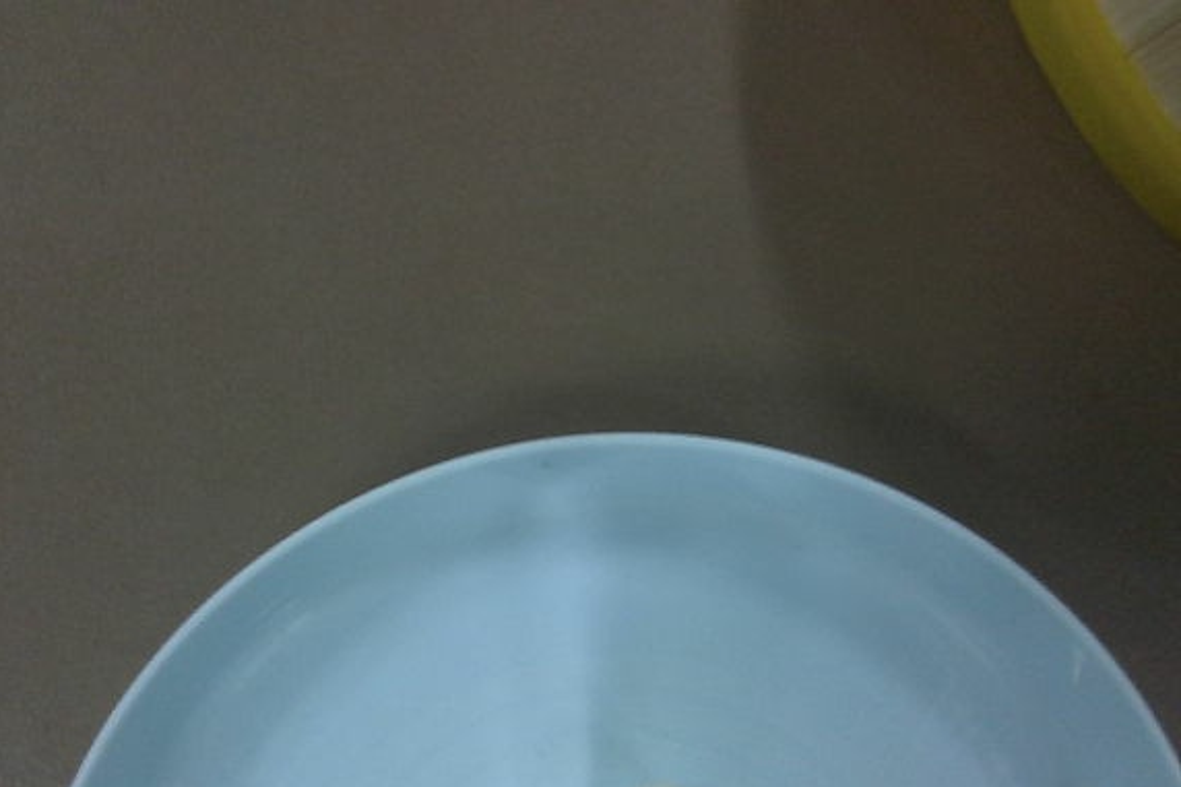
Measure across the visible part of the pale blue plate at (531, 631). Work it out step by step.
Actual size ≈ 15.2 cm
Opposite edges: (114, 713), (1146, 713)
Size in the image = 1146 - 114 = 1032 px
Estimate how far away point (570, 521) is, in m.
0.15
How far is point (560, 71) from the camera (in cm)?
16.4
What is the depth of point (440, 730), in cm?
15.9
